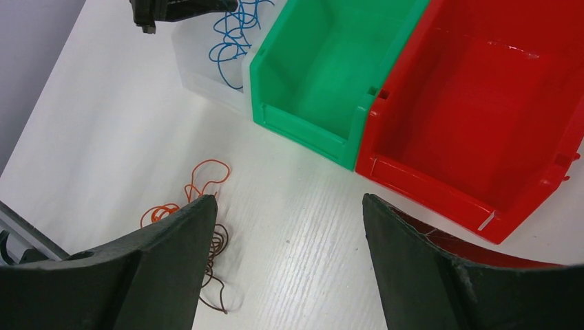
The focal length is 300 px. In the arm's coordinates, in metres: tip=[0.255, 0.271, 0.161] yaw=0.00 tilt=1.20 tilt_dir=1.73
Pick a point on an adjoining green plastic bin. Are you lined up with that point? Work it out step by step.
Adjoining green plastic bin: pixel (333, 45)
Going straight down, the gripper lands at: (349, 224)
Error right in the picture ~ -0.004 m
Error up in the picture ~ 0.198 m
Picture right, in the arm's axes = (cos(yaw), sin(yaw)) = (cos(0.00), sin(0.00)) = (1.000, 0.000)
Picture up, in the arm's axes = (-sin(yaw), cos(yaw)) = (0.000, 1.000)
Move = error right * picture right + error up * picture up = -0.004 * (1.000, 0.000) + 0.198 * (0.000, 1.000) = (-0.004, 0.198) m
Goal = tip + move = (0.255, 0.271) + (-0.004, 0.198) = (0.251, 0.469) m
Distance to move = sqrt((-0.004)**2 + 0.198**2) = 0.198 m
Lined up (within 0.02 m)? 0.198 >= 0.02, so no
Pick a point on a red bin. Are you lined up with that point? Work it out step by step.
Red bin: pixel (473, 135)
Going straight down, the gripper lands at: (349, 224)
Error right in the picture ~ 0.115 m
Error up in the picture ~ 0.072 m
Picture right, in the arm's axes = (cos(yaw), sin(yaw)) = (cos(0.00), sin(0.00)) = (1.000, 0.000)
Picture up, in the arm's axes = (-sin(yaw), cos(yaw)) = (0.000, 1.000)
Move = error right * picture right + error up * picture up = 0.115 * (1.000, 0.000) + 0.072 * (0.000, 1.000) = (0.115, 0.072) m
Goal = tip + move = (0.255, 0.271) + (0.115, 0.072) = (0.370, 0.343) m
Distance to move = sqrt(0.115**2 + 0.072**2) = 0.136 m
Lined up (within 0.02 m)? 0.136 >= 0.02, so no
